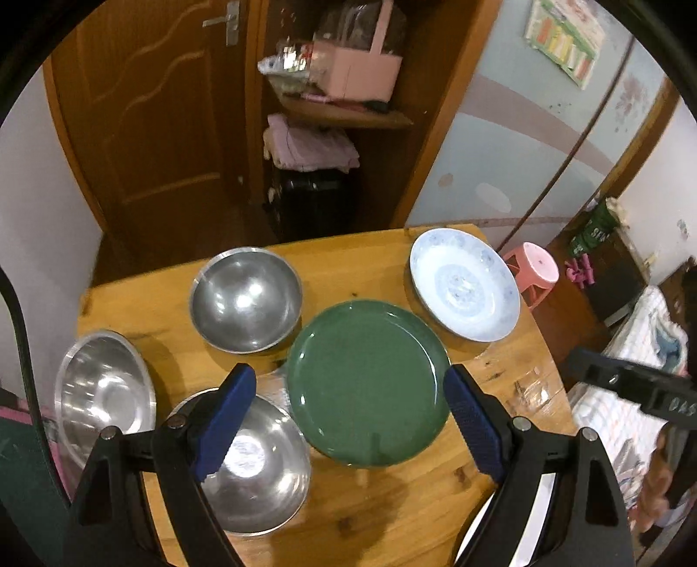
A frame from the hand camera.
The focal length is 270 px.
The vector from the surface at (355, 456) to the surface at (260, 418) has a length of ten centimetres.
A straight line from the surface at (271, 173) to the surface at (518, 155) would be ninety-seven centimetres long.
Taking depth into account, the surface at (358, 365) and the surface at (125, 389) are twenty-six centimetres apart.
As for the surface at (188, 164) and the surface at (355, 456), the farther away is the surface at (188, 164).
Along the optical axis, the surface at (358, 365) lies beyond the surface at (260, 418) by nine centimetres.
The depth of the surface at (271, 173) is one hundred three centimetres.
